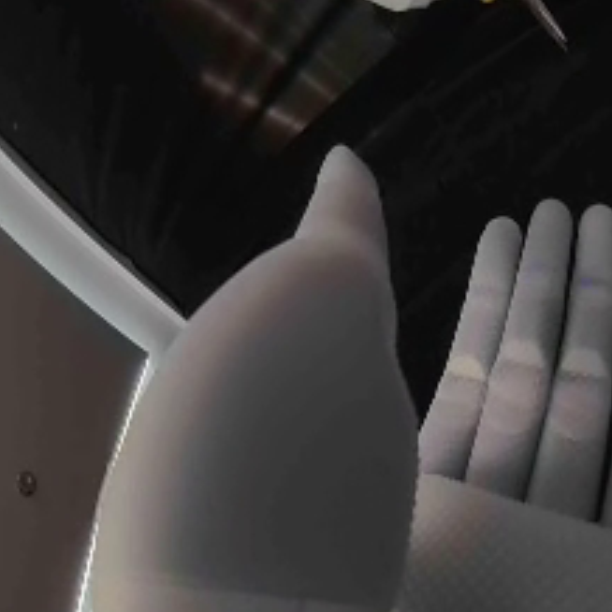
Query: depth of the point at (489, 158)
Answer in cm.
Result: 74.2 cm
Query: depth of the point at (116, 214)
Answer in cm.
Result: 124.6 cm
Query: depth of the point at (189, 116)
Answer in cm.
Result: 108.7 cm
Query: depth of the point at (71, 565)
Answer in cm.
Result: 91.2 cm
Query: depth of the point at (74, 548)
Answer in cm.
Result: 93.8 cm
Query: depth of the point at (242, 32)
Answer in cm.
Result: 95.3 cm
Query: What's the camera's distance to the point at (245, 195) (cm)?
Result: 122.8 cm
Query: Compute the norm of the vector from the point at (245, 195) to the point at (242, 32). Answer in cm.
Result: 41.4 cm
